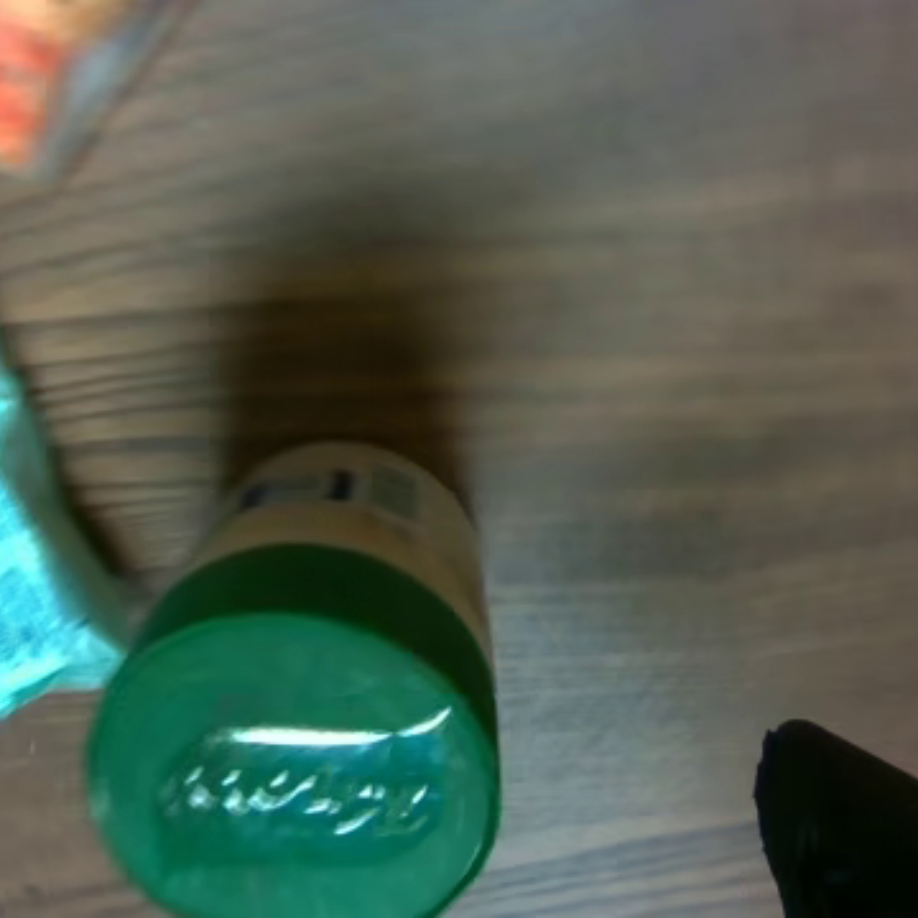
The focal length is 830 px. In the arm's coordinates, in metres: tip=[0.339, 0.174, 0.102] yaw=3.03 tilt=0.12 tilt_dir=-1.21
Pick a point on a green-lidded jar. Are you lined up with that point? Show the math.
Green-lidded jar: pixel (297, 799)
Going straight down, the gripper lands at: (374, 637)
Offset right in the picture ≈ -0.011 m
Offset up in the picture ≈ -0.025 m
Picture right, in the arm's axes = (cos(yaw), sin(yaw)) = (cos(3.03), sin(3.03)) = (-0.994, 0.111)
Picture up, in the arm's axes = (-sin(yaw), cos(yaw)) = (-0.111, -0.994)
Move = offset right · picture right + offset up · picture up = -0.011 · (-0.994, 0.111) + (-0.025) · (-0.111, -0.994) = (0.014, 0.024) m
Goal = tip + move = (0.339, 0.174) + (0.014, 0.024) = (0.353, 0.198) m
Length of the move = √(0.014² + 0.024²) = 0.028 m
Lined up (within 0.02 m)? 0.028 ≥ 0.02, so no
